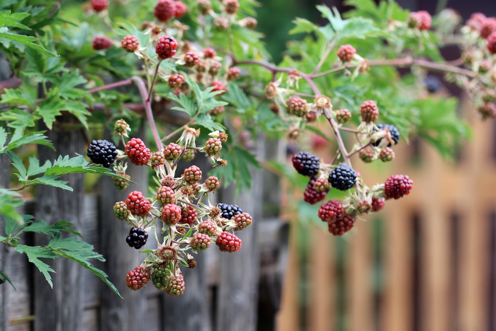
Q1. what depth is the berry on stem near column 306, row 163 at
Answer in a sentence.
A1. In this image, the depth of the berry on stem near column 306, row 163 is roughly 54.3 cm.

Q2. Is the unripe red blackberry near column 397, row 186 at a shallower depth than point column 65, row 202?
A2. Yes.

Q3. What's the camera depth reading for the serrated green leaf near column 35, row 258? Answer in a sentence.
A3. The distance from the camera to the serrated green leaf near column 35, row 258 comes out to 49.8 cm.

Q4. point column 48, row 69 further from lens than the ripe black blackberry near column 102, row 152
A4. Yes.

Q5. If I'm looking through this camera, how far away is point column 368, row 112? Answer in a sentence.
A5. Looking through the camera, point column 368, row 112 is about 53.2 cm away.

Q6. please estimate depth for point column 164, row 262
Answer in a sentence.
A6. The photo places point column 164, row 262 at a depth of 47.2 cm.

